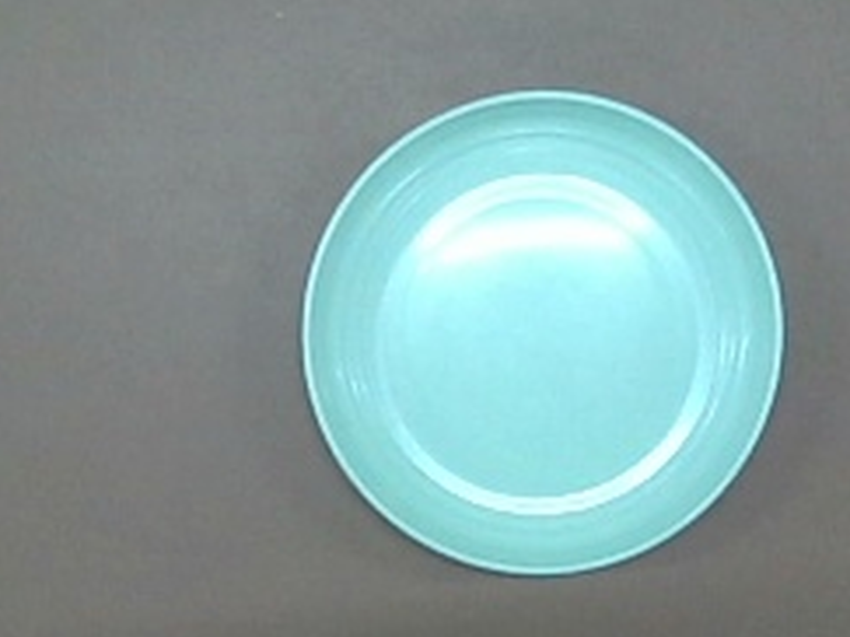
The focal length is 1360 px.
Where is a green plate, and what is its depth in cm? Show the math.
Position in the image: (540, 295)
Edge pixels: (543, 92), (543, 572)
Span in pixels = 572 - 92 = 480 px
Actual span ~ 19.7 cm
Distance = focal length * actual span / span in pixels = 1360 * 19.7 / 480 = 55.8 cm
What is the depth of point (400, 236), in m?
0.564
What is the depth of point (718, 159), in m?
0.574
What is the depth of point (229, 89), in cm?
56.5
